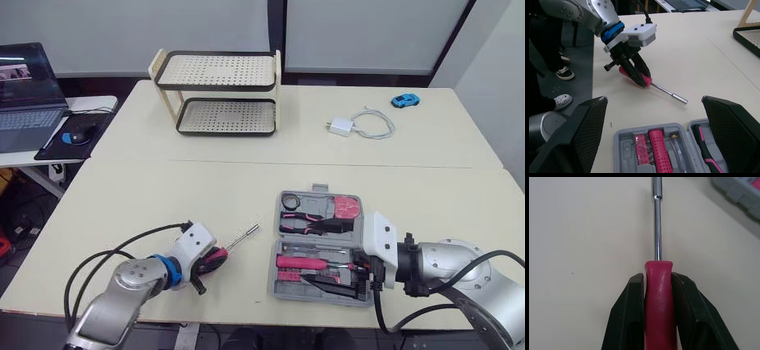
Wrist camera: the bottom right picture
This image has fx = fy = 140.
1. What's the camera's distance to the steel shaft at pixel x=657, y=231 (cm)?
10.2
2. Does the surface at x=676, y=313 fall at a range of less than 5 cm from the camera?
no
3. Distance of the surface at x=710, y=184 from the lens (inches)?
5.2
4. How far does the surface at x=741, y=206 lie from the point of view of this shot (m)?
0.127
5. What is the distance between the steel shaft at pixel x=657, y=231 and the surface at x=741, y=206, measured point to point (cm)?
8.7
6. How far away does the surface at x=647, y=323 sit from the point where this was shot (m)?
0.076
